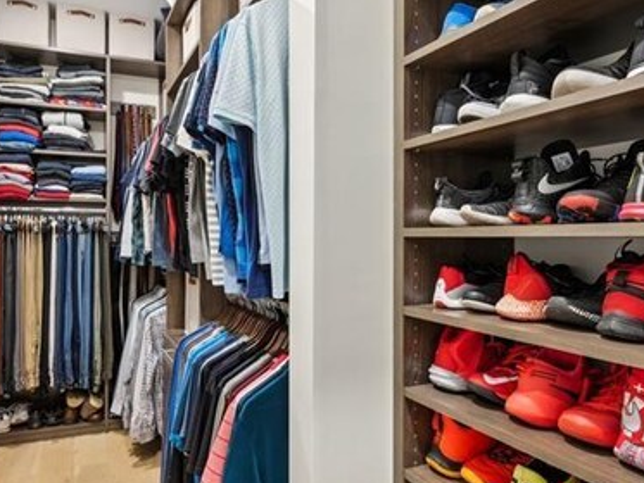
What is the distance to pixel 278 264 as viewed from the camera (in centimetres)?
111

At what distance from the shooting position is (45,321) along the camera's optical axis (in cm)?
285

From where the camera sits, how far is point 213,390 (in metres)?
1.34

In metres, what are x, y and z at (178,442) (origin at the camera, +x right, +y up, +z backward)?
(-0.44, -0.61, -1.45)

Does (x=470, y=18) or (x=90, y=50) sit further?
(x=90, y=50)

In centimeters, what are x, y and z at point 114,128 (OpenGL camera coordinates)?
(-140, 76, -313)

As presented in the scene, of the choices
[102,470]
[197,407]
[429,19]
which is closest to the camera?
[429,19]

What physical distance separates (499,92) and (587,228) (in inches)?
15.4

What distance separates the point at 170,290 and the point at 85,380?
1.06 metres

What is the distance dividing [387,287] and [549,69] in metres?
0.54

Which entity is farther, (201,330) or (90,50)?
(90,50)

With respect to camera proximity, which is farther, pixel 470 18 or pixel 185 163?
pixel 185 163

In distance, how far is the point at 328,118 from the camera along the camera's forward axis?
40.1 inches

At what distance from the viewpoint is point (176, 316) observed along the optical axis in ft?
7.87

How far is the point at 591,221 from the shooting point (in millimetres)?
846

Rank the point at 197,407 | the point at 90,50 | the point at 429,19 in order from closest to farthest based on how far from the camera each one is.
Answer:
the point at 429,19, the point at 197,407, the point at 90,50

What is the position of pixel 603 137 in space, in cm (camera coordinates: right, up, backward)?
(58, 22, -105)

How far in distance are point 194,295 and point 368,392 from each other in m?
1.27

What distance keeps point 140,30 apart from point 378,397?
298 cm

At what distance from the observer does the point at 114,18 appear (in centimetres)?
305

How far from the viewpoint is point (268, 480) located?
1.19 metres

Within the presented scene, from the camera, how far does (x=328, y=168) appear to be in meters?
1.02

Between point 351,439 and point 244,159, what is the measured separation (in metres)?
0.69
